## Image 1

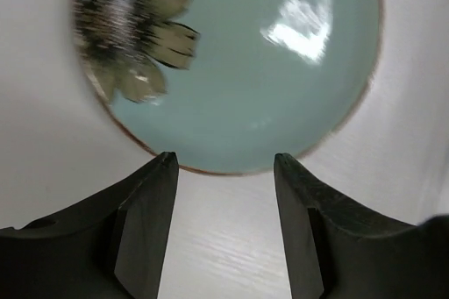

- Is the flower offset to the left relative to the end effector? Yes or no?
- Yes
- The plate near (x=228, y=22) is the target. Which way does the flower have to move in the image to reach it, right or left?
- Right
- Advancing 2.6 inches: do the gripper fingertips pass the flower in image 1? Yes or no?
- No
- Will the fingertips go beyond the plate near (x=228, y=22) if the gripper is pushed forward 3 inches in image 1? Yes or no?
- No
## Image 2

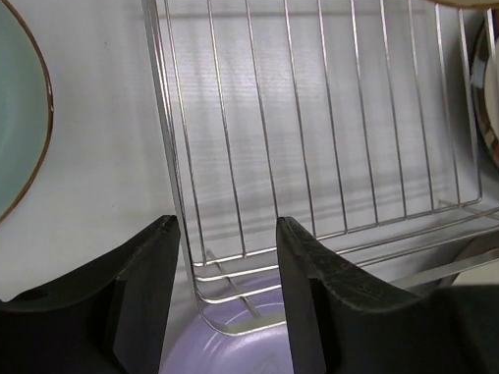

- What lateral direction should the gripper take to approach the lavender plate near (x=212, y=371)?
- Left
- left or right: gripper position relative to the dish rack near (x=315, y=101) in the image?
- Left
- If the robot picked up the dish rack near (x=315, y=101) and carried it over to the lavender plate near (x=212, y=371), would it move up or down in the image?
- Down
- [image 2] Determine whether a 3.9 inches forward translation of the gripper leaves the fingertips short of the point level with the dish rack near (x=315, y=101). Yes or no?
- Yes
